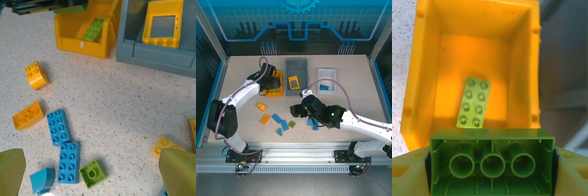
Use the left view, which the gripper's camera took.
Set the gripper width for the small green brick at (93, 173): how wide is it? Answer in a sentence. The estimated width of the small green brick at (93, 173) is 3.4cm.
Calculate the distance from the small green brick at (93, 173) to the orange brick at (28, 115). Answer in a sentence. Measured point to point, the small green brick at (93, 173) and the orange brick at (28, 115) are 17.3cm apart.
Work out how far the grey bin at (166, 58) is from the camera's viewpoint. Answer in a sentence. From the lens, the grey bin at (166, 58) is about 26.6cm away.
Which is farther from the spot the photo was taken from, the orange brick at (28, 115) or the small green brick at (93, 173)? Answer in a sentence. Between the orange brick at (28, 115) and the small green brick at (93, 173), the object deeper in the scene is the orange brick.
